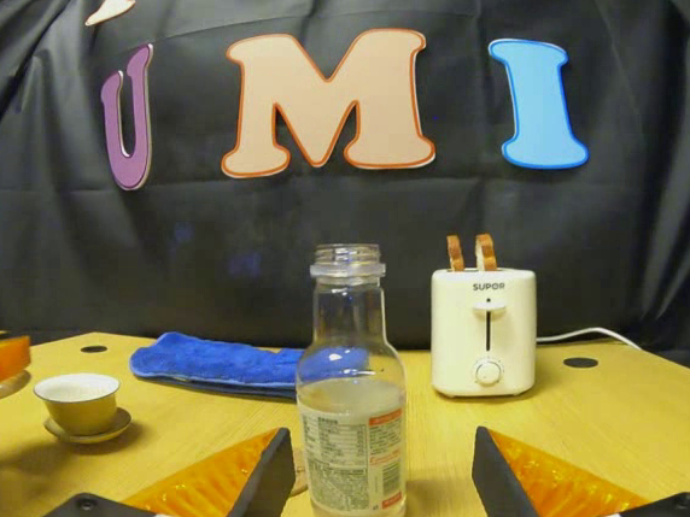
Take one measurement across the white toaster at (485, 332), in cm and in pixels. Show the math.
Real size ≈ 13.8 cm
Edge pixels: (431, 332), (536, 332)
Size in the image = 536 − 431 = 105 px
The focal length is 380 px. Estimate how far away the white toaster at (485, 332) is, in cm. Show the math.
Distance from the camera = focal length × real size ÷ size in the image = 380 × 13.8 ÷ 105 = 49.9 cm
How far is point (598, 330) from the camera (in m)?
0.707
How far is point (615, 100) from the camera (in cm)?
66.5
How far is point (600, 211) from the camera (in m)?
0.682
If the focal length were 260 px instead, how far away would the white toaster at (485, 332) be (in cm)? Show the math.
Distance from the camera = focal length × real size ÷ size in the image = 260 × 13.8 ÷ 105 = 34.2 cm
